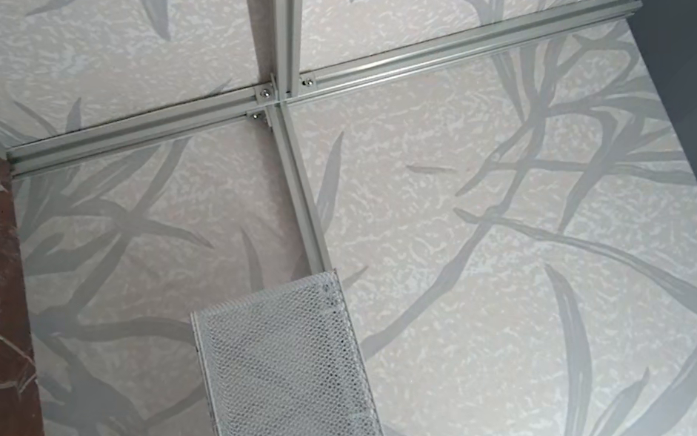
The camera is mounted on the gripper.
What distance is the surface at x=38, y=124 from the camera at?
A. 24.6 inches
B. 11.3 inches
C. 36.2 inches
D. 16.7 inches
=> A. 24.6 inches
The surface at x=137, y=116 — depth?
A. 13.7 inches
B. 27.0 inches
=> B. 27.0 inches
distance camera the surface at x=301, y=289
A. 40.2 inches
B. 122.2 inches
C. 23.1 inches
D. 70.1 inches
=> C. 23.1 inches
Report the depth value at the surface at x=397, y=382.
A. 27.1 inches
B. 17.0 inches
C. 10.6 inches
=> A. 27.1 inches
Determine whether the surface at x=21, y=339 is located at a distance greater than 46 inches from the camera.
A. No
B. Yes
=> A. No
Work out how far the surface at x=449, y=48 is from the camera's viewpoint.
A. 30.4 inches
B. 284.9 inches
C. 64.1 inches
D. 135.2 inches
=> A. 30.4 inches
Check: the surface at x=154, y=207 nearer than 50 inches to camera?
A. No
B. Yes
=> B. Yes
